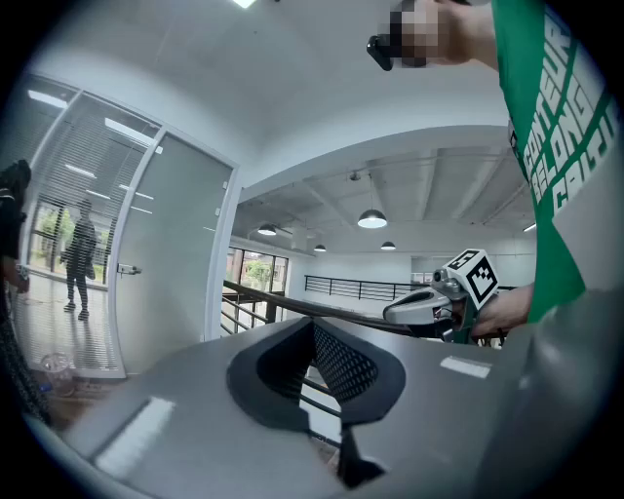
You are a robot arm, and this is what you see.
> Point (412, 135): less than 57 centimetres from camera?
no
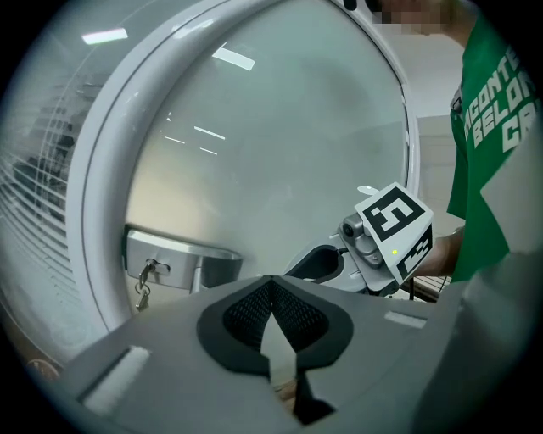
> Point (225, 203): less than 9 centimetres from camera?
no
